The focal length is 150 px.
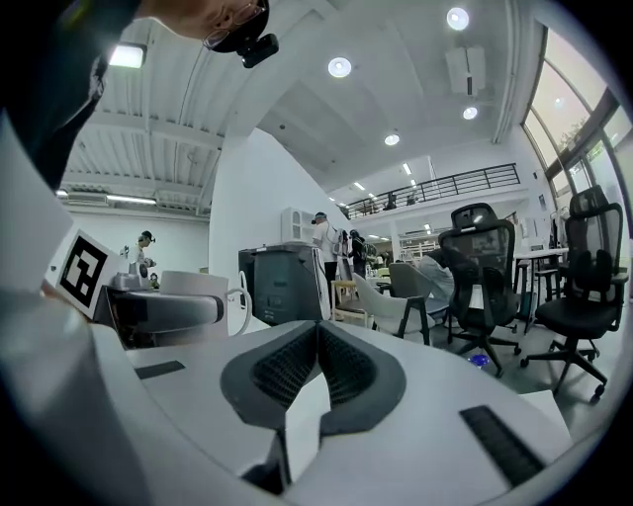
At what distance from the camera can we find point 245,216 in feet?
7.178

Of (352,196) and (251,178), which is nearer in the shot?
(251,178)

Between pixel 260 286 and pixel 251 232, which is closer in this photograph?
pixel 260 286

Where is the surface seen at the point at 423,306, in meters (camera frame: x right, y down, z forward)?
(0.602, 0.327, 0.722)

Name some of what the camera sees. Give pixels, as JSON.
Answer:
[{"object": "mug", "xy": [193, 284]}]

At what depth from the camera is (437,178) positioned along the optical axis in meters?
4.412

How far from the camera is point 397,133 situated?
173.50 inches

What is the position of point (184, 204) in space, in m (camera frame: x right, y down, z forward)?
(-3.598, -1.227, 3.147)

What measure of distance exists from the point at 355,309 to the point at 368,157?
6.604m

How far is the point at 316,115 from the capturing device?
4.086 meters

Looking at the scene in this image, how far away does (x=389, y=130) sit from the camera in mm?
4393

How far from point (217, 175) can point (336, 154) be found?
621.5 centimetres

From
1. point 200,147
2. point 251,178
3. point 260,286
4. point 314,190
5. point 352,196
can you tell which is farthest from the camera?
point 352,196

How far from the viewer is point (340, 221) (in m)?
4.273

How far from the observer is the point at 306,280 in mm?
1268

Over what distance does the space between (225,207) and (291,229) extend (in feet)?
4.634

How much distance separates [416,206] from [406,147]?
8.018ft

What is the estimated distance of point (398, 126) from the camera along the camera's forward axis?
13.369 feet
